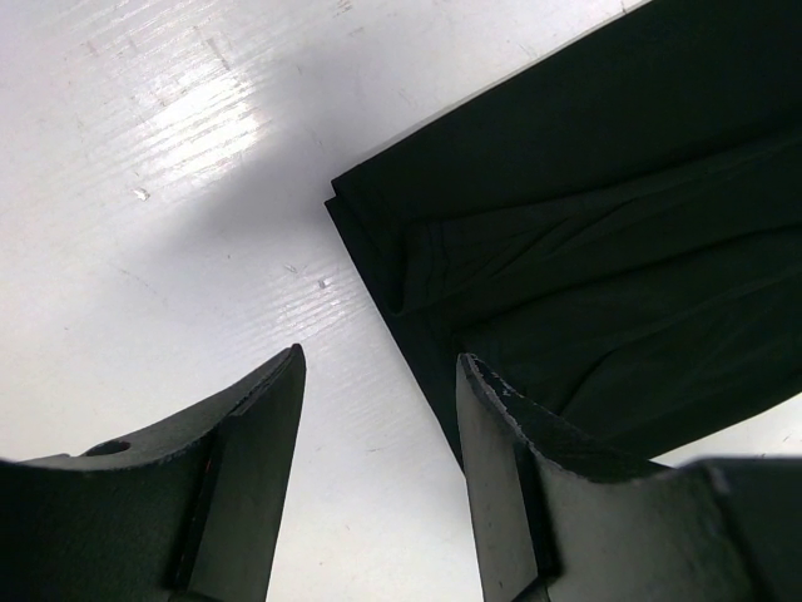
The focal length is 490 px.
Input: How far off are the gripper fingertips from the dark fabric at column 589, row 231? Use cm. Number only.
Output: 14.0
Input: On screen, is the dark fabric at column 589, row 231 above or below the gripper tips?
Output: above
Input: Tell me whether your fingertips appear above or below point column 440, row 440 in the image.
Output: above
